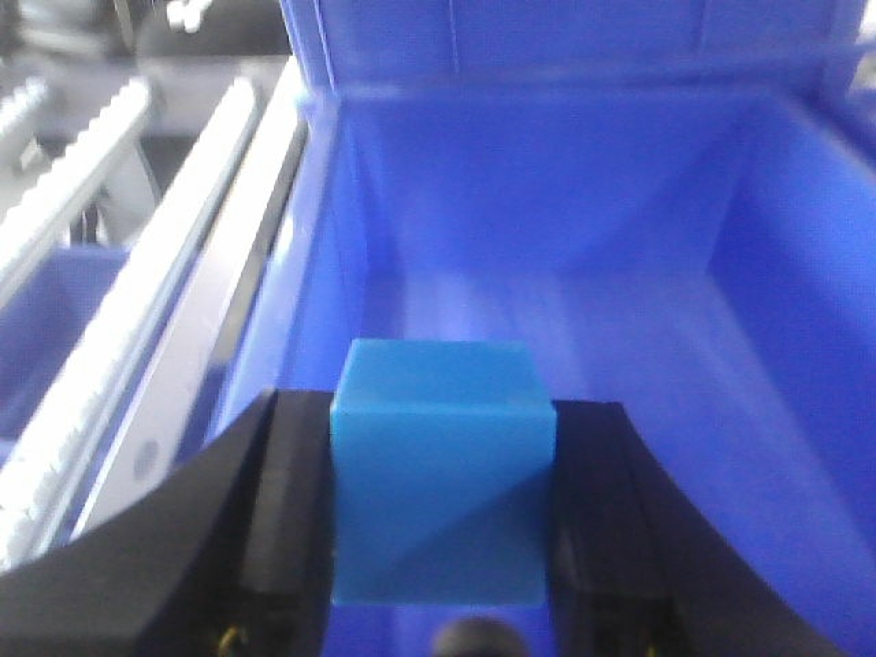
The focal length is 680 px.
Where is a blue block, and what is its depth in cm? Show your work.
Location: (442, 471)
Edges: (439, 605), (445, 342)
Apparent size = √((445 − 439)² + (605 − 342)²) = 263 px
Actual size ≈ 4.3 cm
Distance from the camera = focal length × actual size ÷ apparent size = 680 × 4.3 ÷ 263 = 11.1 cm
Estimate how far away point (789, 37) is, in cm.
51.1
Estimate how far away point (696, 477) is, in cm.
43.6
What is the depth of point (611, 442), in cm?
9.8
